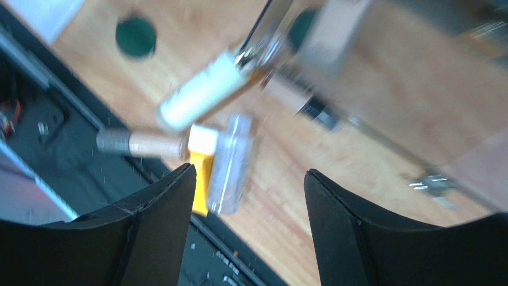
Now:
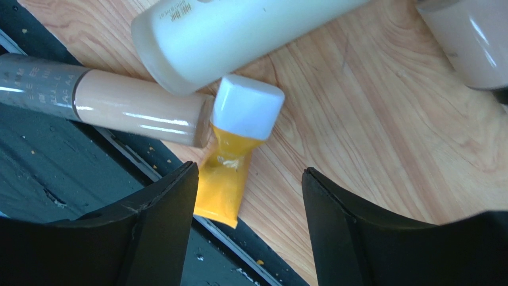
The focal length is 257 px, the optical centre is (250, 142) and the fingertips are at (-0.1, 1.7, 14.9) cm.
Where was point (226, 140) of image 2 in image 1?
[193, 156]
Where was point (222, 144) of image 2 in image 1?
[192, 158]
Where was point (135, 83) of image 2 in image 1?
[153, 134]
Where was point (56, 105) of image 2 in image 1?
[121, 145]
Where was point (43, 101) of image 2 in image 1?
[116, 144]
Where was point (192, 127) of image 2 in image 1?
[178, 150]
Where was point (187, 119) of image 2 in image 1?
[175, 146]
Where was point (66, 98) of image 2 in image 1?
[125, 141]
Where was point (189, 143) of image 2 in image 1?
[178, 158]
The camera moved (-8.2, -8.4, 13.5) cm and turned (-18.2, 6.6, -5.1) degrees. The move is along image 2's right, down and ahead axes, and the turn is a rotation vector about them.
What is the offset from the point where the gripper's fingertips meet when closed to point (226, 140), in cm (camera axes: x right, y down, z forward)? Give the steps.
Match in image 1: (193, 156)
Lens distortion: small
With the camera's turn undone = (193, 156) rotated by (18.2, -6.6, 5.1) degrees = (161, 65)
Disparity in y = 65 - 140 = -75 px
Pixels from centre = 65 - 142 = -77 px
Depth = (focal length · move down - pixels from centre · move ahead) / disparity = (257 · (-8.4) - (-77) · 13.5) / (-75) = (-2158.8 - (-1039.5)) / (-75) = -1119.3 / (-75) = 14.9 cm
Right of the camera = (x - centre x) · depth / focal length = (226 - 250) · 14.9 / 257 = -1.4 cm
Down from the camera = (y - centre y) · depth / focal length = (140 - 142) · 14.9 / 257 = -0.1 cm
Offset = (right, down, depth) - fingertips = (-1.4, -0.1, 14.9) - (-0.1, 1.7, 14.9) = (-1.3, -1.8, 0.0) cm
Between the fingers? maybe
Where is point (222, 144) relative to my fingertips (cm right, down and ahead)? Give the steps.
Match in image 1: (192, 158)
Lens distortion: small
With the camera's turn undone = (192, 158) rotated by (18.2, -6.6, 5.1) degrees = (160, 67)
Disparity in y = 67 - 144 = -77 px
Pixels from centre = 67 - 142 = -75 px
Depth = (focal length · move down - pixels from centre · move ahead) / disparity = (257 · (-8.4) - (-75) · 13.5) / (-77) = (-2158.8 - (-1012.5)) / (-77) = -1146.3 / (-77) = 14.9 cm
Right of the camera = (x - centre x) · depth / focal length = (222 - 250) · 14.9 / 257 = -1.6 cm
Down from the camera = (y - centre y) · depth / focal length = (144 - 142) · 14.9 / 257 = 0.1 cm
Offset = (right, down, depth) - fingertips = (-1.6, 0.1, 14.9) - (-0.1, 1.7, 14.9) = (-1.5, -1.6, 0.0) cm
Between the fingers? maybe
